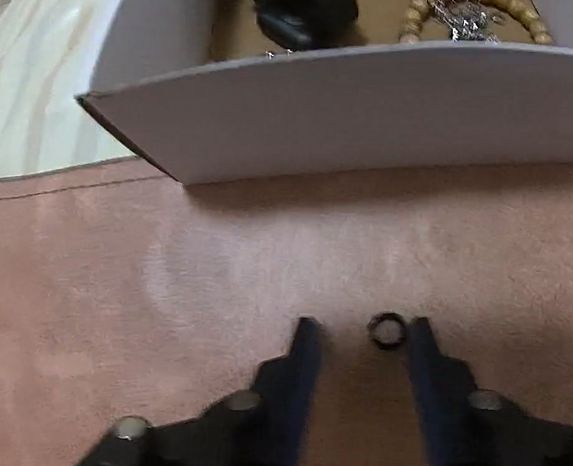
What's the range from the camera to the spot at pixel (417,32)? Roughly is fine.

Approx. 15 centimeters.

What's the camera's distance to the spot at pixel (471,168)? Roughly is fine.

Approx. 13 centimeters.

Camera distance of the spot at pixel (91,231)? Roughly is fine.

Approx. 16 centimeters.

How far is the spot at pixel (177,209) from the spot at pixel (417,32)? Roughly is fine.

Approx. 13 centimeters.

